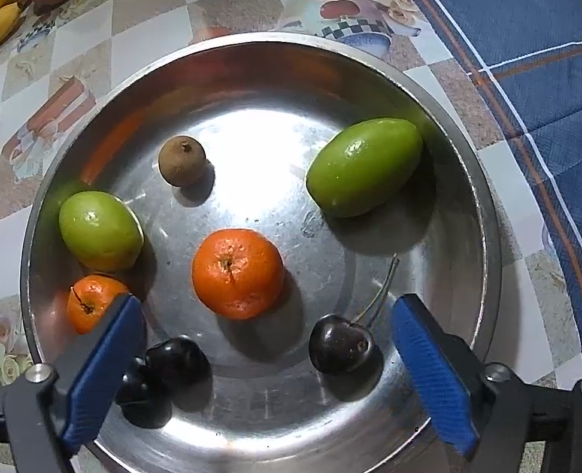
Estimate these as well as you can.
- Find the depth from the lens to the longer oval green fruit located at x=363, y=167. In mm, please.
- It's 150 mm away.
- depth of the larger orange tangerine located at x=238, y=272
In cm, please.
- It's roughly 14.5 cm from the lens.
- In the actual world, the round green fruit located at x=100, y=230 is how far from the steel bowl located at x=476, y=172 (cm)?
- About 17.5 cm.
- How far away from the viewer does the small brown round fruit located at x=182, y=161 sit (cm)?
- The depth is 17.7 cm.
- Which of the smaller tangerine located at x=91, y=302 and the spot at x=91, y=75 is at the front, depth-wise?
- The smaller tangerine located at x=91, y=302, by the look of it.
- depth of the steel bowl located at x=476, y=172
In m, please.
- The camera is 0.142 m from the steel bowl located at x=476, y=172.
